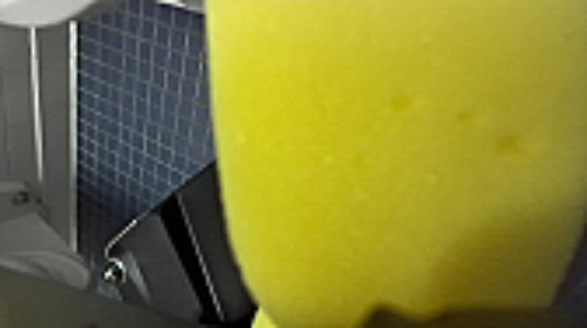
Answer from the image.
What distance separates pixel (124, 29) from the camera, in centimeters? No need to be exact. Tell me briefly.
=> In this image, the depth of pixel (124, 29) is roughly 81 cm.
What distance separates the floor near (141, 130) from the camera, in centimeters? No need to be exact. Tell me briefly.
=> In this image, the depth of the floor near (141, 130) is roughly 89 cm.
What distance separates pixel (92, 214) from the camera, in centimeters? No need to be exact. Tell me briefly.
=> In this image, the depth of pixel (92, 214) is roughly 111 cm.
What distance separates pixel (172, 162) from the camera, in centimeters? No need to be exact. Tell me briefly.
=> In this image, the depth of pixel (172, 162) is roughly 86 cm.
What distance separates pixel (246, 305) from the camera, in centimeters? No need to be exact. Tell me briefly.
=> In this image, the depth of pixel (246, 305) is roughly 49 cm.
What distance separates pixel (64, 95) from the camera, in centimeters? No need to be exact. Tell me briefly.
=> In this image, the depth of pixel (64, 95) is roughly 97 cm.
